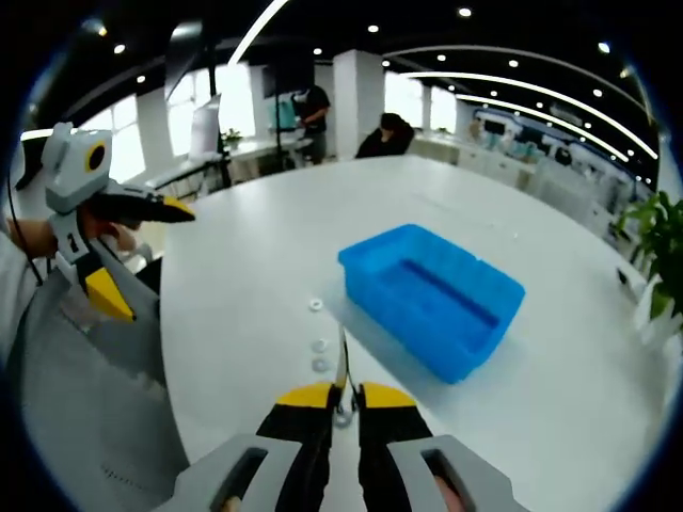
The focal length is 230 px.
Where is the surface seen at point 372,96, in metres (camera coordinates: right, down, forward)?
(0.505, -3.109, 3.098)

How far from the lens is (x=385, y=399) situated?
0.277ft

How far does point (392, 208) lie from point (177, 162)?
4.565 m

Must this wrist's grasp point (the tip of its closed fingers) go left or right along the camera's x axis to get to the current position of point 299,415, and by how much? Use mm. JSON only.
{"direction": "left", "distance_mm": 20}

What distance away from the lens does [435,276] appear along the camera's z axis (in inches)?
10.55

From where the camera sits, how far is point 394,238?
10.64 inches

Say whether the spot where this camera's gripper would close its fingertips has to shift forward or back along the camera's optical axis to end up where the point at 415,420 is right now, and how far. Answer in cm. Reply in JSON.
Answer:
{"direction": "back", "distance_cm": 6.0}

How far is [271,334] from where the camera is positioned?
0.215 metres

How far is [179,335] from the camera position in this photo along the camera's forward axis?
0.673 feet

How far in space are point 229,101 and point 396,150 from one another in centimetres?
358.8

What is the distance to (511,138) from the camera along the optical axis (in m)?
3.183

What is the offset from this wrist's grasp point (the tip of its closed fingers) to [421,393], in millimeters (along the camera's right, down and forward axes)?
(60, 39, 37)

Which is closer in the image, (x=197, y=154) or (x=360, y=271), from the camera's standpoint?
(x=360, y=271)

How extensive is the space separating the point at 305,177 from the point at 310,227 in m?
0.369

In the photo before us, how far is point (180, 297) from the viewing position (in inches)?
10.06

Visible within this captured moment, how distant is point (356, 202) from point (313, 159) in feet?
7.075

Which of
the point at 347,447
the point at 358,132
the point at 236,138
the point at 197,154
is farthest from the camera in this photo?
the point at 358,132

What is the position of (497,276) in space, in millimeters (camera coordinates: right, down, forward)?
(162, 4, 200)

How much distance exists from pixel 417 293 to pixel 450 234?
185mm

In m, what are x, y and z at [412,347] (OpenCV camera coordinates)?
(0.060, 0.066, 0.188)

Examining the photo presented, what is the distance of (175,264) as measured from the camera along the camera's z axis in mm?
322

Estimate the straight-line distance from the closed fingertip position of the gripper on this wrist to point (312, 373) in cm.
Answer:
6.9

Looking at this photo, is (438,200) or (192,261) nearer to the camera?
(192,261)

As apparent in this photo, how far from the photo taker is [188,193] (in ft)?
10.577

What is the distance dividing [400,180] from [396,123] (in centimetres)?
114.1

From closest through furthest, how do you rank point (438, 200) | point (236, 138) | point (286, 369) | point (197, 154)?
1. point (286, 369)
2. point (438, 200)
3. point (197, 154)
4. point (236, 138)

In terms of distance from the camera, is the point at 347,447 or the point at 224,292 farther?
the point at 224,292
